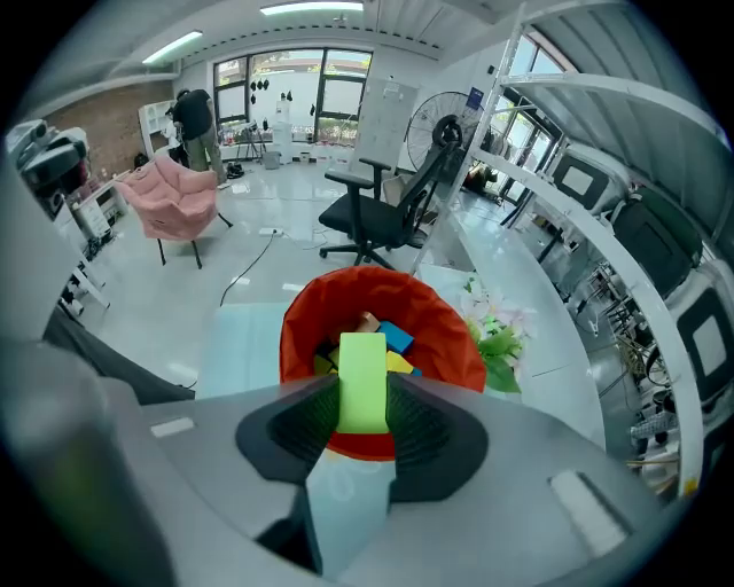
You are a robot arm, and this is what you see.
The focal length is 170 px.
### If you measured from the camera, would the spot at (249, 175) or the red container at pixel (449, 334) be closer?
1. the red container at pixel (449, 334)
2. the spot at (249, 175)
1.

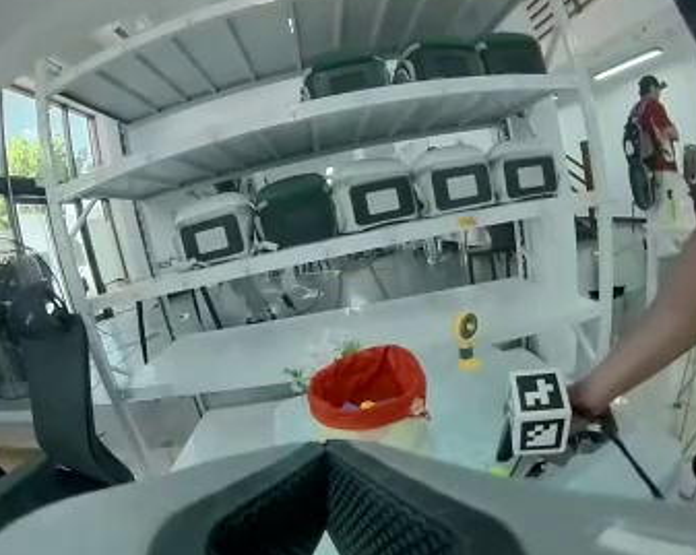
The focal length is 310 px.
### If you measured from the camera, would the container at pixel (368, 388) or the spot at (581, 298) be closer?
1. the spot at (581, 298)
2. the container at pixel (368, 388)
2.

